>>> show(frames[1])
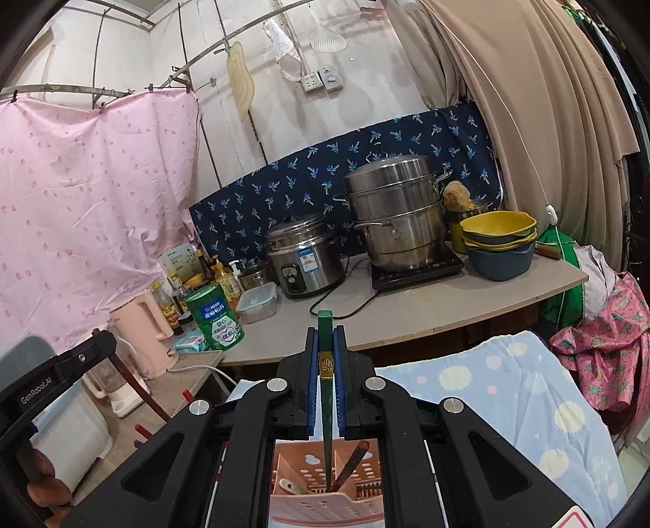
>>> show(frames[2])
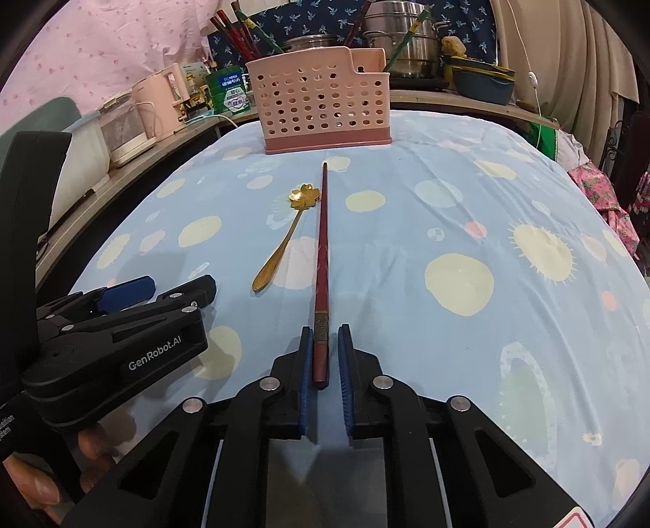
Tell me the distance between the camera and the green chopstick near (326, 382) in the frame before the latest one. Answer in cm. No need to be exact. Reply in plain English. The green chopstick near (326, 382) in the frame before the latest one sits about 11 centimetres away.
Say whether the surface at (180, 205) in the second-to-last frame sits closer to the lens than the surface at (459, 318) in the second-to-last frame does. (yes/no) No.
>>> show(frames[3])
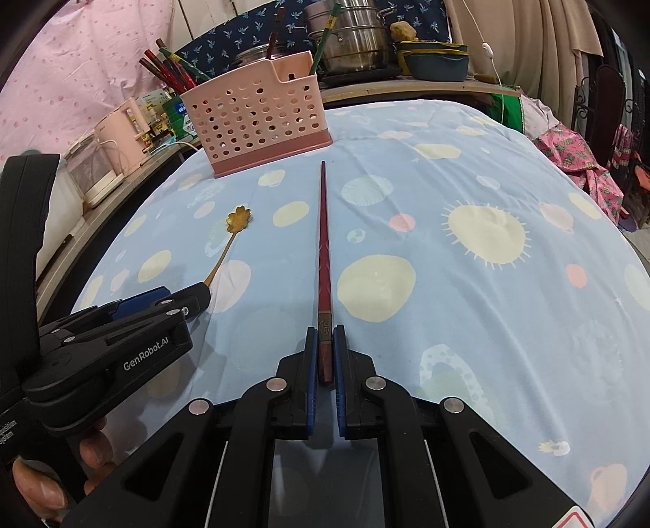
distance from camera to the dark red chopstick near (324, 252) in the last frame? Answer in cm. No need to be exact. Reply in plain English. The camera is 16 centimetres from the dark red chopstick near (324, 252) in the last frame.
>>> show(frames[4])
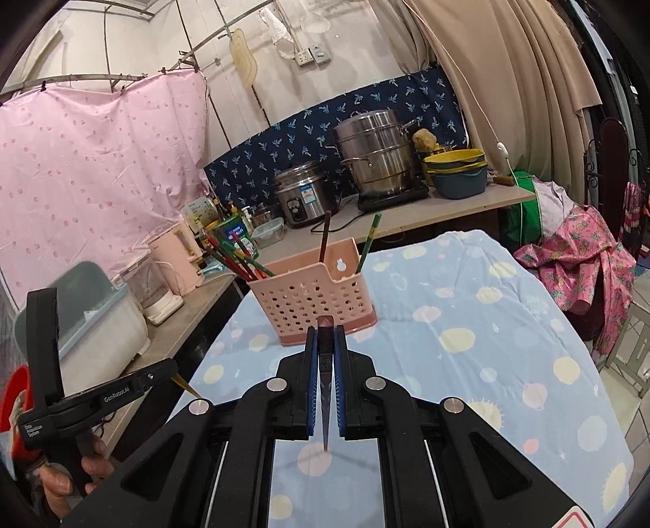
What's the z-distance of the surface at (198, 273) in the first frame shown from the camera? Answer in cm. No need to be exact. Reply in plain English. Looks like 112 centimetres.
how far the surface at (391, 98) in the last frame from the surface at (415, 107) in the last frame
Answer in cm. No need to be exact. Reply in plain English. 12 centimetres or so.
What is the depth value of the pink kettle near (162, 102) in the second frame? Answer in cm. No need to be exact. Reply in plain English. Looks like 52 centimetres.
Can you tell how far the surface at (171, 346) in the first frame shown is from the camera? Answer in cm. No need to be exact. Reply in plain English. Looks like 65 centimetres.
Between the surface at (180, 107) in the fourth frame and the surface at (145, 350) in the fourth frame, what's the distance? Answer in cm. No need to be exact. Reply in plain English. Just about 127 centimetres.
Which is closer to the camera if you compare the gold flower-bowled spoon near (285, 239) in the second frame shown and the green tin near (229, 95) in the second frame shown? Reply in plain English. That would be the gold flower-bowled spoon.
